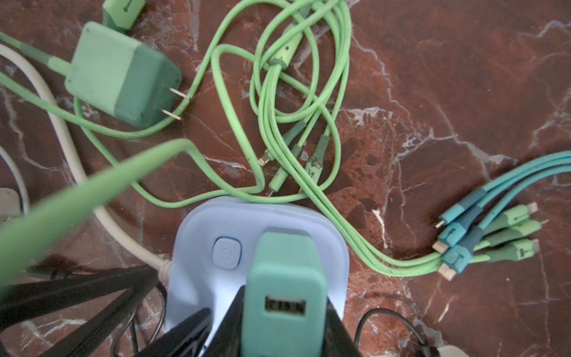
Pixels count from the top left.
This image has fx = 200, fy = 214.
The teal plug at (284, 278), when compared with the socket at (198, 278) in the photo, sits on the right.
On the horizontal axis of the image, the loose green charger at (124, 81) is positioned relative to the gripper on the left.
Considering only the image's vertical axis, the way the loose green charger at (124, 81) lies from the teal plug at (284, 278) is up.
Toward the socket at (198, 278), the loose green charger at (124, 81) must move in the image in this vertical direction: down.
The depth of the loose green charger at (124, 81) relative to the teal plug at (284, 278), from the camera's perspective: farther.
